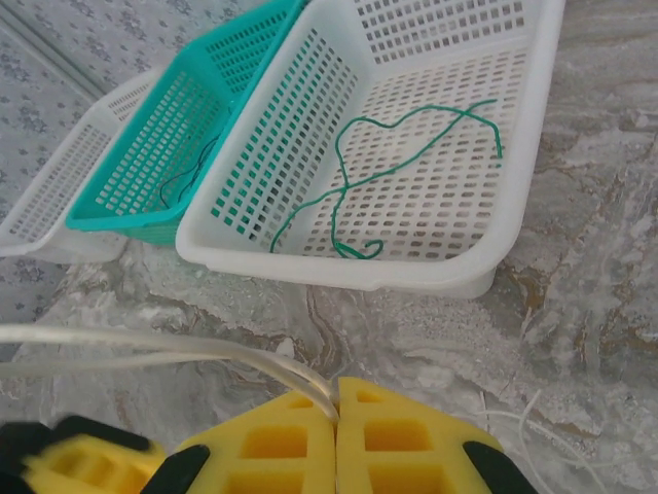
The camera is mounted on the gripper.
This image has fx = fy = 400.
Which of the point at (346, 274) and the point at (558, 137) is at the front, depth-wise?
the point at (346, 274)

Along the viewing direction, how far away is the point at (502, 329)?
~26.0 cm

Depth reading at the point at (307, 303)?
~35.8 cm

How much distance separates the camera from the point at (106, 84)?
~77.2 cm

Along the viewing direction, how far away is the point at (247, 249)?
~36.1 cm

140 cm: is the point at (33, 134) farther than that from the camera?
no

